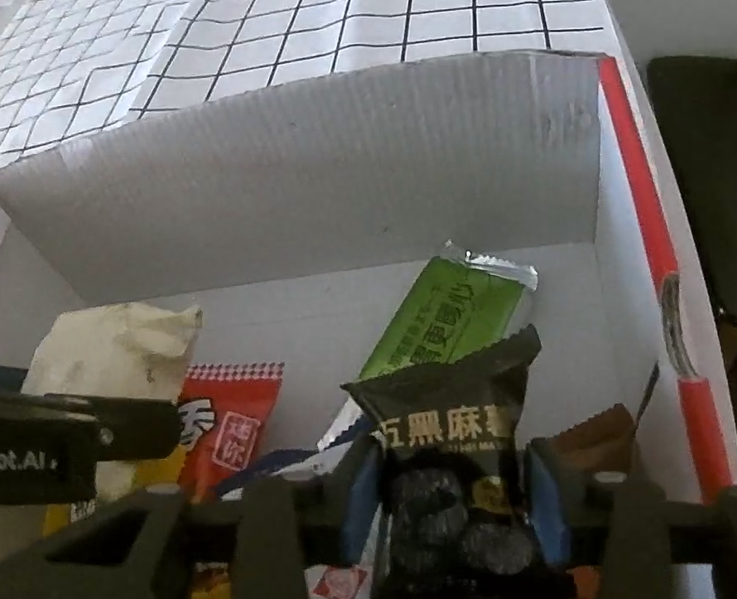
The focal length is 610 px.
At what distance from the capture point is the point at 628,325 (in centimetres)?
19.6

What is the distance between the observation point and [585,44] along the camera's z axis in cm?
34.6

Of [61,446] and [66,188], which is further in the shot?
[66,188]

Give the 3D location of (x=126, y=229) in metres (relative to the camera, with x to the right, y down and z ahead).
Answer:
(-0.114, -0.032, 0.271)

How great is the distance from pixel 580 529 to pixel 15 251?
10.88 inches

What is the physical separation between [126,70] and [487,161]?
0.365m

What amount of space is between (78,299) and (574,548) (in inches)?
11.87

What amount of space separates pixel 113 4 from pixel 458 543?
25.32 inches

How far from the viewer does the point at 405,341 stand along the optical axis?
234 millimetres

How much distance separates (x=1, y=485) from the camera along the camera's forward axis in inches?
4.34

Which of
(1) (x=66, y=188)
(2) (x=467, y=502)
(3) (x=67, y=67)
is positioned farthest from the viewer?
(3) (x=67, y=67)

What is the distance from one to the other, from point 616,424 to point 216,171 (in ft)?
0.595

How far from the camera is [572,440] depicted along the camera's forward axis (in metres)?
0.199

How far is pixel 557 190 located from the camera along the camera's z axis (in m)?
0.239

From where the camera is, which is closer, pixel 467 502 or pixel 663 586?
pixel 663 586

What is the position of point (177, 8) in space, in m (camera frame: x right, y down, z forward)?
(-0.178, -0.257, 0.491)

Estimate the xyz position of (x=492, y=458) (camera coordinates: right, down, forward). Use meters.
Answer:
(0.026, 0.034, 0.126)

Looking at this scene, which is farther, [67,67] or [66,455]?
[67,67]

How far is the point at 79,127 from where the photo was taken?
437mm

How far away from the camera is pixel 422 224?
0.263 m

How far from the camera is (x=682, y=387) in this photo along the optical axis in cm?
12.7

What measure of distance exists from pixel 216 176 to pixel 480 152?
106mm

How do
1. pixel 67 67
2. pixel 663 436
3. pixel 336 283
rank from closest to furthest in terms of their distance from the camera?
1. pixel 663 436
2. pixel 336 283
3. pixel 67 67
